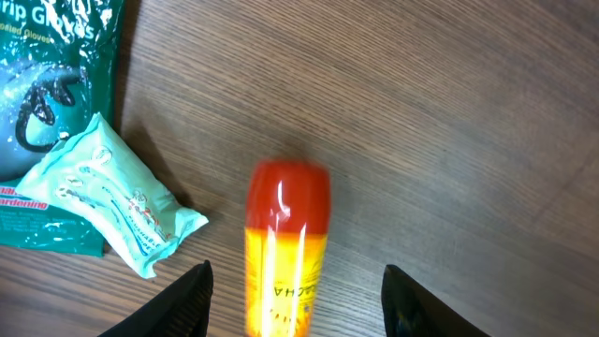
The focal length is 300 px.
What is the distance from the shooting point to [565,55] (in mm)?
233

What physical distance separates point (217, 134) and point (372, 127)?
12.4 centimetres

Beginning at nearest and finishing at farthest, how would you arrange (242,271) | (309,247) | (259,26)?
1. (309,247)
2. (259,26)
3. (242,271)

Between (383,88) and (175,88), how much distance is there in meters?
0.159

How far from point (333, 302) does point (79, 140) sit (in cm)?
26.0

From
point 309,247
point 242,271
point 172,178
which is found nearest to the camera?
point 309,247

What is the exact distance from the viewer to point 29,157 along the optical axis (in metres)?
0.222

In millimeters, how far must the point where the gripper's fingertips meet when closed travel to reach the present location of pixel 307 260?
103

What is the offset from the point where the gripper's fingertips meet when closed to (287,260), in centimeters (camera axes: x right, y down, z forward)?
(-0.5, 2.3, 9.5)

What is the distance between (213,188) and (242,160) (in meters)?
0.036

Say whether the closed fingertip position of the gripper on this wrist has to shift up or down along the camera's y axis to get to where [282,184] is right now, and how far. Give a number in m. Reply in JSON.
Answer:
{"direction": "up", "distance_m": 0.024}

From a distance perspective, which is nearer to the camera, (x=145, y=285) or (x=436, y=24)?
(x=436, y=24)

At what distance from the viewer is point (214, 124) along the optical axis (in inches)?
9.38

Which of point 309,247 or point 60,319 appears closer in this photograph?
point 309,247

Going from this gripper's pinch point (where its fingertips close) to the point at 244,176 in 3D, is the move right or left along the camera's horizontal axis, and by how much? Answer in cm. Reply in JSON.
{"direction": "left", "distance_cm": 4.3}

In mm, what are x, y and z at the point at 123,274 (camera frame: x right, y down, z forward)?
(-162, 100, 281)

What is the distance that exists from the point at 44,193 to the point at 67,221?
0.136ft

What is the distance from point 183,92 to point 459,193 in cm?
24.6

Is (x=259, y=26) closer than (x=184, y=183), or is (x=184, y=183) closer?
(x=259, y=26)

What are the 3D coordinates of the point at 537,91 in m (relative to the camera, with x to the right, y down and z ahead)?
(0.193, -0.061, 0.241)

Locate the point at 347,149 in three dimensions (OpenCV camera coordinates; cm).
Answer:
(4.2, -1.5, 25.0)

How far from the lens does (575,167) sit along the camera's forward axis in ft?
0.868

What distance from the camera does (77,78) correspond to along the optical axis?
0.678 feet

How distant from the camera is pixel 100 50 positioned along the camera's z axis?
0.667 ft

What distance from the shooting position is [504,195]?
0.888ft

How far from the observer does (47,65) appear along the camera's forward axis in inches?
7.93

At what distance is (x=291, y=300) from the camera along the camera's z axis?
194mm
